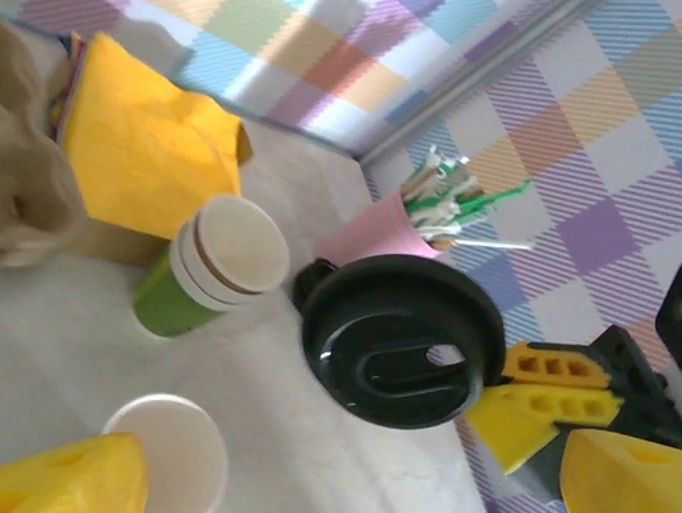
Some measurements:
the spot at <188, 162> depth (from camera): 56.9 centimetres
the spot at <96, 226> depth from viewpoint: 43.6 centimetres
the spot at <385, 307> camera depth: 19.6 centimetres
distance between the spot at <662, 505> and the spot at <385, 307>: 13.5 centimetres
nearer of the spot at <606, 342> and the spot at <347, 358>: the spot at <347, 358>
